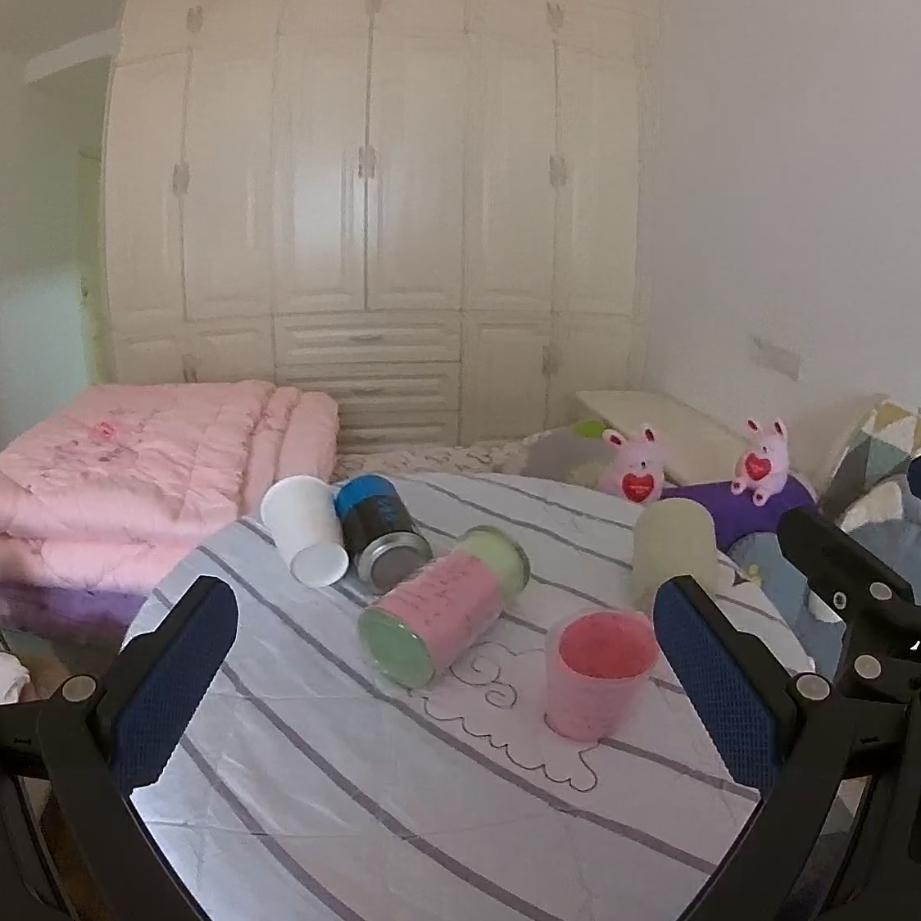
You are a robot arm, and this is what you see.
To stop the white cup at (300, 518) from being pushed sideways into the pink cup at (601, 655), which side of the white cup at (300, 518) should a stopper go on, left or right, as the camera sees it? Return JSON.
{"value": "right"}

Which way, right or left, should the view swing so the shot moves off the pink cup at (601, 655) and onto the white cup at (300, 518)? Return JSON.
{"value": "left"}

